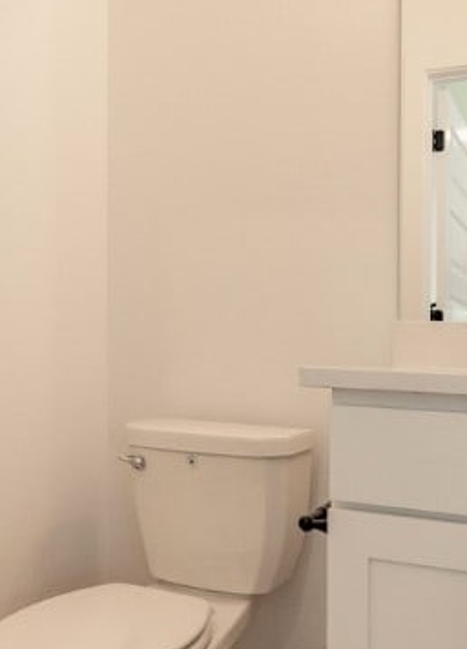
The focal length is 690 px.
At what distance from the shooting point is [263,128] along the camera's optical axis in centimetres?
167

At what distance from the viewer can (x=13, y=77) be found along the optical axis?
5.46 ft

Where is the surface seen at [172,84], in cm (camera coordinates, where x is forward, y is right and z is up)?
(182, -14, 60)

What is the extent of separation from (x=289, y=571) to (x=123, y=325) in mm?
774

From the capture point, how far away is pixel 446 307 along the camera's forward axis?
137cm

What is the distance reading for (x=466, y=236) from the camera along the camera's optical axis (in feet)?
4.48

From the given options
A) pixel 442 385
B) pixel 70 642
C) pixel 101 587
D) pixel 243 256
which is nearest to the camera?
pixel 442 385

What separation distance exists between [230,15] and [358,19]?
343 millimetres

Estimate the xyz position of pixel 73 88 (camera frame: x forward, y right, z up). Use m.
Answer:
(1.83, -0.39, 0.59)

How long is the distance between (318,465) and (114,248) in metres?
0.81

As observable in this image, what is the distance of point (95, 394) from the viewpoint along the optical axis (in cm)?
186

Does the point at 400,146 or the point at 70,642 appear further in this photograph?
the point at 400,146

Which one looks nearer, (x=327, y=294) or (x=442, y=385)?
(x=442, y=385)

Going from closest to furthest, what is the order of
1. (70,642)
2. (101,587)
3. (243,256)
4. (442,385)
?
(442,385), (70,642), (101,587), (243,256)

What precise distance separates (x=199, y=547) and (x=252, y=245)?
71 centimetres

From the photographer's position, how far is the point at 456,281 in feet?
4.48

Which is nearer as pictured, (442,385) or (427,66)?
(442,385)

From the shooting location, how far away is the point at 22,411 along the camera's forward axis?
1.66m

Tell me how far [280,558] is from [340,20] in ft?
3.94

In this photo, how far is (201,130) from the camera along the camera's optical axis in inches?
69.4

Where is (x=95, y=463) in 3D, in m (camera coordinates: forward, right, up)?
(1.86, -0.36, -0.37)

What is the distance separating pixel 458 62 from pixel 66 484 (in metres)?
1.34

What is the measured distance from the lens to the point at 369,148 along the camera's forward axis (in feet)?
4.98
